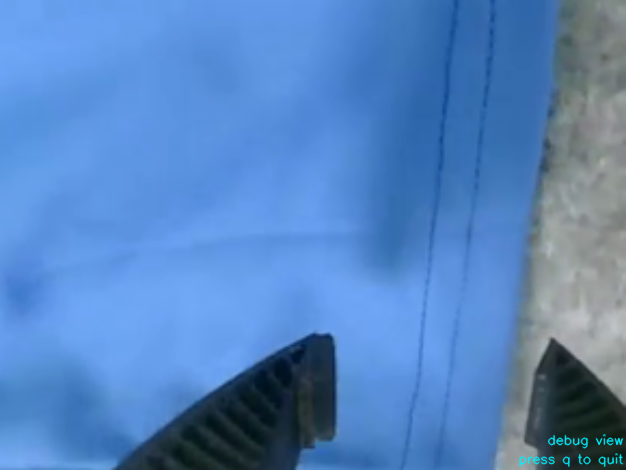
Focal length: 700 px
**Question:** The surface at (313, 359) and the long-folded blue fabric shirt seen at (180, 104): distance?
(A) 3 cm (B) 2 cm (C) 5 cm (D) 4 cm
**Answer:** (C) 5 cm

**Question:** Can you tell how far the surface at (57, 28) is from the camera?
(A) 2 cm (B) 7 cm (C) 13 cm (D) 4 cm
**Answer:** (C) 13 cm

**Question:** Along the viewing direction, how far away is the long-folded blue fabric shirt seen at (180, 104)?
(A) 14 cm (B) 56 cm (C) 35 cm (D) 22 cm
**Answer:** (A) 14 cm

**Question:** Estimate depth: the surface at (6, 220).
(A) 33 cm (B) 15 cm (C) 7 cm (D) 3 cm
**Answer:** (B) 15 cm

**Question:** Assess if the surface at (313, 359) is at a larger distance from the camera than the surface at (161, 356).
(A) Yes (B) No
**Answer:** (B) No

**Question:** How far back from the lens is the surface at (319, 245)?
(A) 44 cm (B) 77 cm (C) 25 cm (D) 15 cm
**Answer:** (D) 15 cm

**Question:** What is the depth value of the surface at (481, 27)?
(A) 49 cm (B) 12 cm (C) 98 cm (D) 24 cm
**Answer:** (B) 12 cm

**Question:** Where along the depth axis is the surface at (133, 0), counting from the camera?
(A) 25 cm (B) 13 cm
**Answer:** (B) 13 cm

